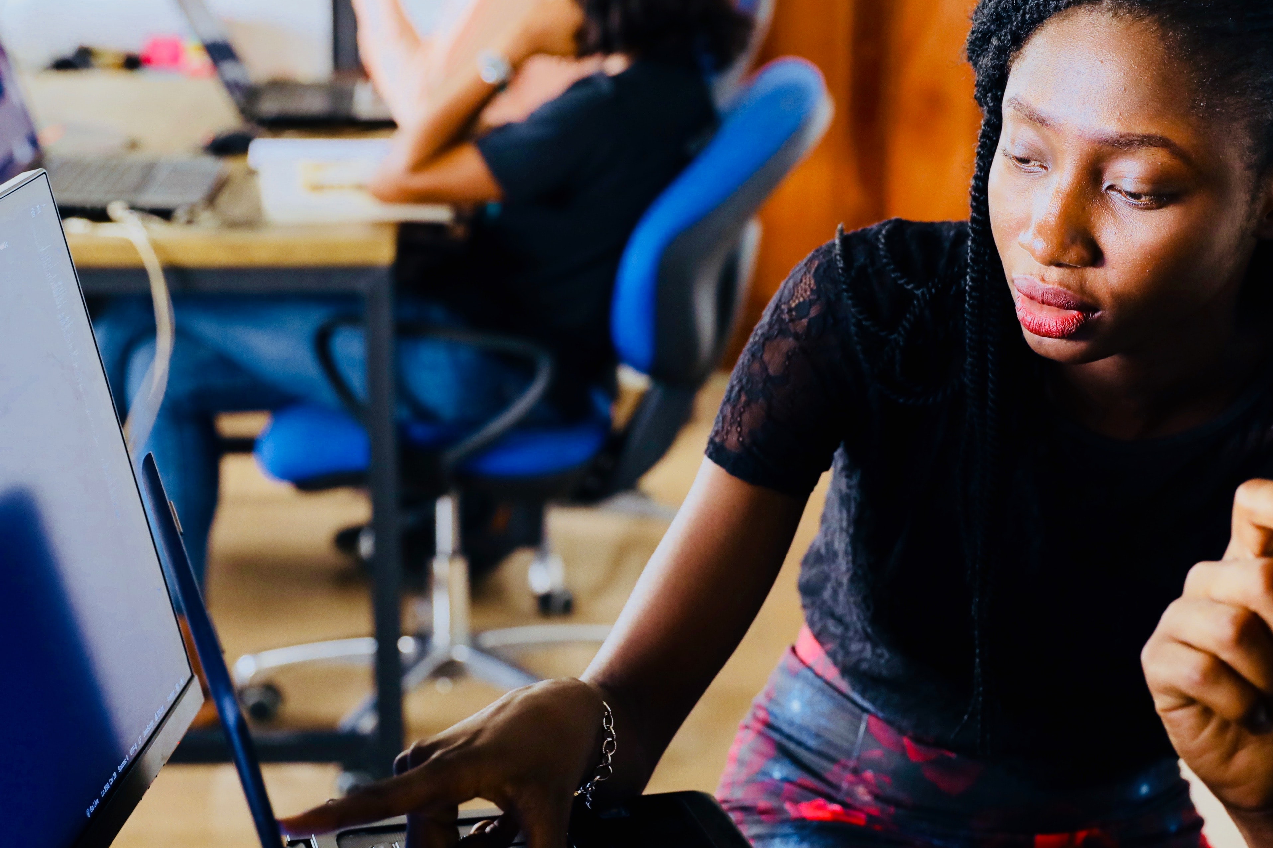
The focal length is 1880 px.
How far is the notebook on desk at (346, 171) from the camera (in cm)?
233.8
